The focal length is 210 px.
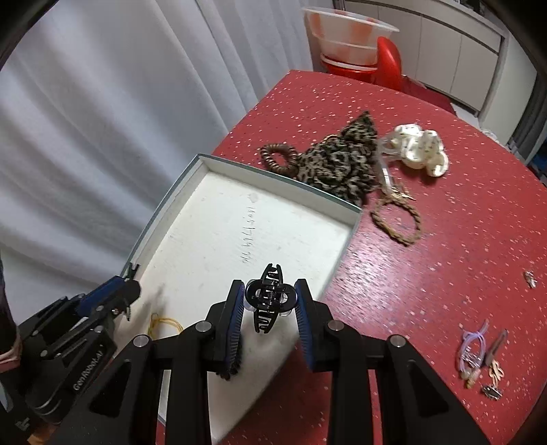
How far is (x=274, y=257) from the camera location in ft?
0.678

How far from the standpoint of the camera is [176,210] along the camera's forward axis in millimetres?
258

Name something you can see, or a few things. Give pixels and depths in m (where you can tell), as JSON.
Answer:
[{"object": "brown braided ring", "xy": [397, 219]}, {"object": "red speckled bench", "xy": [444, 240], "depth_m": 0.168}, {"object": "spotted cloth scrunchie", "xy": [342, 164], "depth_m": 0.194}, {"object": "cream scrunchie", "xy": [421, 151], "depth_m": 0.172}]

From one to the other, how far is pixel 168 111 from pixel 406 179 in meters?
0.453

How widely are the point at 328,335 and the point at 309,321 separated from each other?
0.035 feet

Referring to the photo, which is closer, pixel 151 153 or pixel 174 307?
pixel 174 307

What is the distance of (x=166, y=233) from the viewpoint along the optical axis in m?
0.255

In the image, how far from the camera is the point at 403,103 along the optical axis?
25.4 cm

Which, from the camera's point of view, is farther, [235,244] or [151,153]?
[151,153]

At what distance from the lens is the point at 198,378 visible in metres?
0.049

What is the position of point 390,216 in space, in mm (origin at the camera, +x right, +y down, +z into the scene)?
(129, -18, 195)

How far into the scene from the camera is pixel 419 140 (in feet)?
0.565

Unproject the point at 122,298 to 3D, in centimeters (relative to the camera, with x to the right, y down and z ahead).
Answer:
(-12.1, 5.4, 13.9)

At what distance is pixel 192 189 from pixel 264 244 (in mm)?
130

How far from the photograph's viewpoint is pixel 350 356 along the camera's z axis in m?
0.057

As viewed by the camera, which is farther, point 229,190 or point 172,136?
point 172,136

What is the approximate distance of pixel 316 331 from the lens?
0.073m

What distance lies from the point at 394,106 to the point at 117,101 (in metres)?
0.484
